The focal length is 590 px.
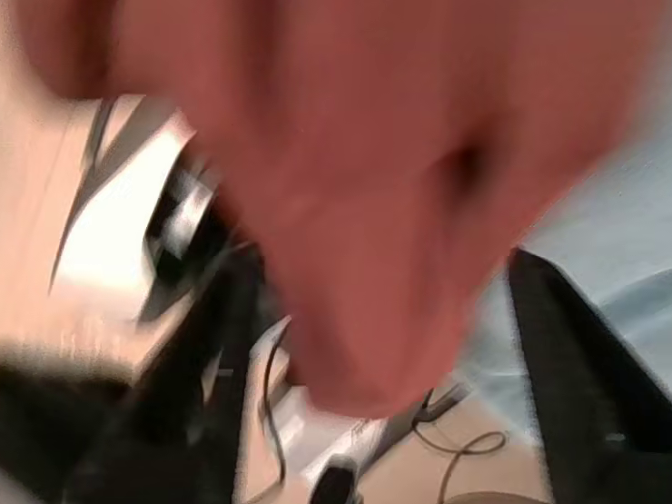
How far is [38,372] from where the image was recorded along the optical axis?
0.40 m

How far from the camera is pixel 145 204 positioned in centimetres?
76.6

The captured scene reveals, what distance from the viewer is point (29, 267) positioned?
1352mm

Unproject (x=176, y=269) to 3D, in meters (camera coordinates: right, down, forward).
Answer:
(-0.231, 0.026, 0.848)

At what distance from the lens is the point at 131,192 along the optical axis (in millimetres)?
766

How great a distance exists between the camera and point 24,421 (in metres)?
0.35

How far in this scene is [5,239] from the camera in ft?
4.38

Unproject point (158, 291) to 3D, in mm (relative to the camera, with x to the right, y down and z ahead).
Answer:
(-262, 58, 862)

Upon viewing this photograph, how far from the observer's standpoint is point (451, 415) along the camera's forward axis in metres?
0.99

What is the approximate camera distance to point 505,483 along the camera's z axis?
1.01m

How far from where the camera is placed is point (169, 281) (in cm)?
85.9
